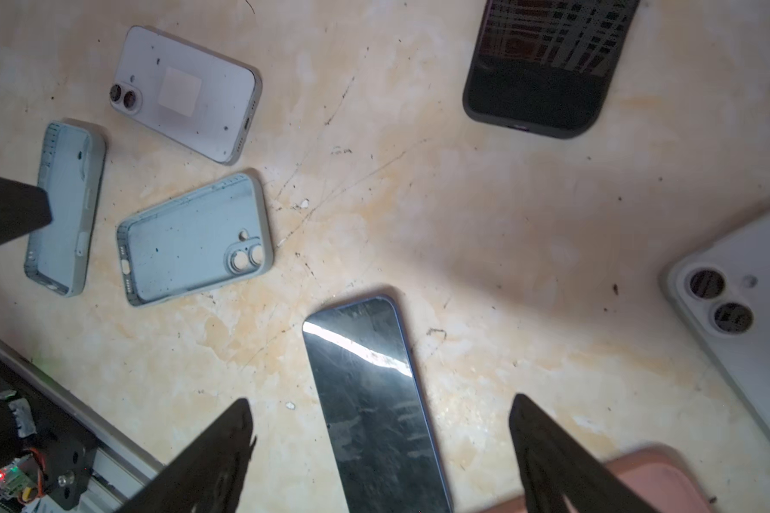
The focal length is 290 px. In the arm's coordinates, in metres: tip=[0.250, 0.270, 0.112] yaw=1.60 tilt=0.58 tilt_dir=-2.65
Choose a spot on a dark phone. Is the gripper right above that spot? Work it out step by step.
Dark phone: pixel (353, 336)
Going straight down, the gripper lands at: (416, 340)
Offset right in the picture ~ -0.041 m
Offset up in the picture ~ 0.002 m
Picture right, in the arm's axes = (cos(yaw), sin(yaw)) = (cos(1.60), sin(1.60)) = (-0.029, 1.000)
Picture up, in the arm's axes = (-sin(yaw), cos(yaw)) = (-1.000, -0.029)
Move = offset right * picture right + offset up * picture up = -0.041 * (-0.029, 1.000) + 0.002 * (-1.000, -0.029) = (-0.001, -0.041) m
Goal = tip + move = (0.250, 0.270) + (-0.001, -0.041) = (0.249, 0.229) m
Distance to move = sqrt((-0.001)**2 + (-0.041)**2) = 0.041 m
Lined up (within 0.02 m)? 0.041 >= 0.02, so no
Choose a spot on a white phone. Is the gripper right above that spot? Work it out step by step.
White phone: pixel (179, 88)
Going straight down, the gripper lands at: (416, 340)
Offset right in the picture ~ -0.193 m
Offset up in the picture ~ 0.182 m
Picture right, in the arm's axes = (cos(yaw), sin(yaw)) = (cos(1.60), sin(1.60)) = (-0.029, 1.000)
Picture up, in the arm's axes = (-sin(yaw), cos(yaw)) = (-1.000, -0.029)
Move = offset right * picture right + offset up * picture up = -0.193 * (-0.029, 1.000) + 0.182 * (-1.000, -0.029) = (-0.176, -0.198) m
Goal = tip + move = (0.250, 0.270) + (-0.176, -0.198) = (0.074, 0.072) m
Distance to move = sqrt((-0.176)**2 + (-0.198)**2) = 0.265 m
Lined up (within 0.02 m)? 0.265 >= 0.02, so no
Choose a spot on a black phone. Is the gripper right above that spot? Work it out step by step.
Black phone: pixel (549, 45)
Going straight down, the gripper lands at: (416, 340)
Offset right in the picture ~ 0.076 m
Offset up in the picture ~ 0.160 m
Picture right, in the arm's axes = (cos(yaw), sin(yaw)) = (cos(1.60), sin(1.60)) = (-0.029, 1.000)
Picture up, in the arm's axes = (-sin(yaw), cos(yaw)) = (-1.000, -0.029)
Move = offset right * picture right + offset up * picture up = 0.076 * (-0.029, 1.000) + 0.160 * (-1.000, -0.029) = (-0.162, 0.071) m
Goal = tip + move = (0.250, 0.270) + (-0.162, 0.071) = (0.088, 0.341) m
Distance to move = sqrt((-0.162)**2 + 0.071**2) = 0.177 m
Lined up (within 0.02 m)? 0.177 >= 0.02, so no
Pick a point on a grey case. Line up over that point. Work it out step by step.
Grey case: pixel (72, 156)
Going straight down, the gripper lands at: (416, 340)
Offset right in the picture ~ -0.322 m
Offset up in the picture ~ 0.141 m
Picture right, in the arm's axes = (cos(yaw), sin(yaw)) = (cos(1.60), sin(1.60)) = (-0.029, 1.000)
Picture up, in the arm's axes = (-sin(yaw), cos(yaw)) = (-1.000, -0.029)
Move = offset right * picture right + offset up * picture up = -0.322 * (-0.029, 1.000) + 0.141 * (-1.000, -0.029) = (-0.132, -0.326) m
Goal = tip + move = (0.250, 0.270) + (-0.132, -0.326) = (0.118, -0.056) m
Distance to move = sqrt((-0.132)**2 + (-0.326)**2) = 0.352 m
Lined up already (within 0.02 m)? 0.352 >= 0.02, so no
